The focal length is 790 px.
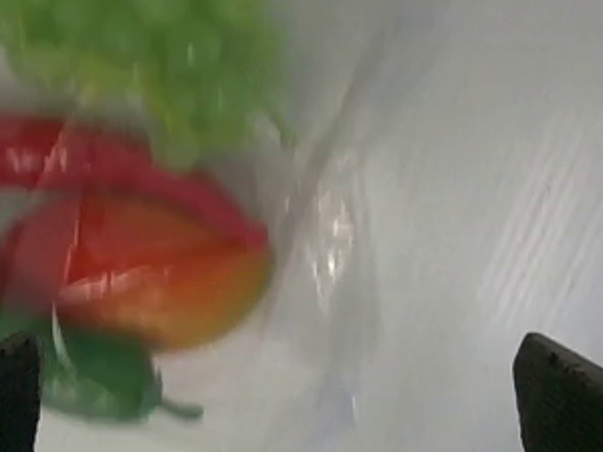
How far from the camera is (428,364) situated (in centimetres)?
32.0

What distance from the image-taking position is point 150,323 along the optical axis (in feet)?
0.920

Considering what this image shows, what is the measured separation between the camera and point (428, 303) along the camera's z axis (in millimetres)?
314

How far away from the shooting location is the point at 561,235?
11.91 inches

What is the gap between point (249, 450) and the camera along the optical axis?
1.108 feet

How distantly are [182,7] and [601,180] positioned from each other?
0.546 ft

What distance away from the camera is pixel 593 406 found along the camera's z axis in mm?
117

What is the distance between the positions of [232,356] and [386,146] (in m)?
0.107

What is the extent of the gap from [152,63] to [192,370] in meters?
0.127

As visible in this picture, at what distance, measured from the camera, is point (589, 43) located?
28.6 cm

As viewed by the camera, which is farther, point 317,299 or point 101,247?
point 317,299

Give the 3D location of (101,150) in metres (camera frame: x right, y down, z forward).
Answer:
(-0.076, -0.028, 0.302)

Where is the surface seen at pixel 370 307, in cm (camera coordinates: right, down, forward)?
(2.7, 3.3, 31.8)

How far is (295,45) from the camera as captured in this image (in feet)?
0.978

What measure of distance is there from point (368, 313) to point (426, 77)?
0.308ft

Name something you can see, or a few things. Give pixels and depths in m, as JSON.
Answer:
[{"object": "bag", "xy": [329, 220], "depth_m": 0.312}]
